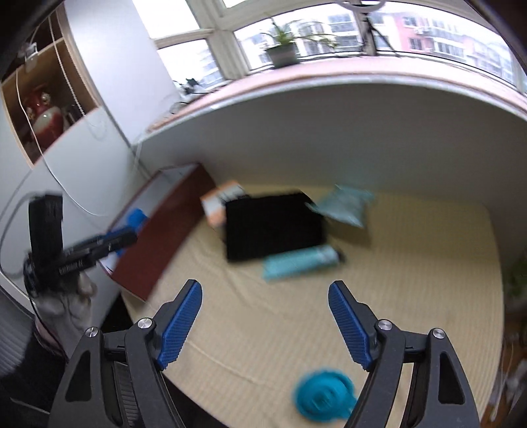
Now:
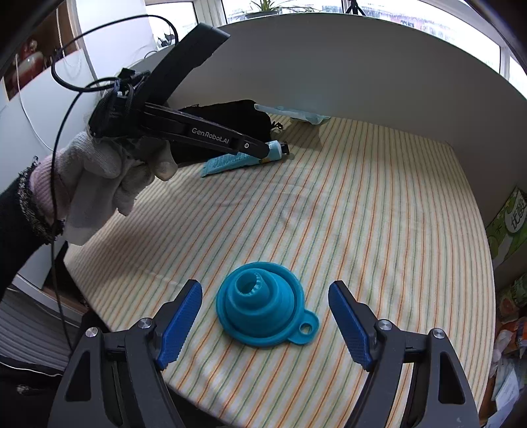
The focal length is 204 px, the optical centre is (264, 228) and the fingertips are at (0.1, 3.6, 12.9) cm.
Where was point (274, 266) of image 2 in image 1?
[337, 374]
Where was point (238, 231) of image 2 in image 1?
[305, 342]
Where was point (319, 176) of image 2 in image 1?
[366, 284]
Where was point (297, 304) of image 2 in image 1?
[349, 396]
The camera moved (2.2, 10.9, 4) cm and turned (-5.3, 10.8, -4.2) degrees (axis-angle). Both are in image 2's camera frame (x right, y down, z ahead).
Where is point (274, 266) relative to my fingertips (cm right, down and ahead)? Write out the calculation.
Match in image 1: (337, 374)
Lens distortion: too large to triangulate
Estimated depth ≈ 14.5 cm
Right of the camera = (x - centre x) · depth / focal length = (274 - 264) · 14.5 / 204 = 0.7 cm
Down from the camera = (y - centre y) · depth / focal length = (266 - 228) · 14.5 / 204 = 2.7 cm
Offset = (right, down, depth) - fingertips = (0.7, 2.7, 14.5) - (0.1, 3.6, 12.9) = (0.6, -0.9, 1.6) cm
Between the fingers? no
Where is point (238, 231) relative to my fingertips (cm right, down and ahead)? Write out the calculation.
Match in image 1: (305, 342)
Lens distortion: too large to triangulate
Estimated depth ≈ 18.0 cm
Right of the camera = (x - centre x) · depth / focal length = (238 - 264) · 18.0 / 204 = -2.3 cm
Down from the camera = (y - centre y) · depth / focal length = (231 - 228) · 18.0 / 204 = 0.3 cm
Offset = (right, down, depth) - fingertips = (-2.3, 0.3, 18.0) - (0.1, 3.6, 12.9) = (-2.4, -3.3, 5.1) cm
Between the fingers? no
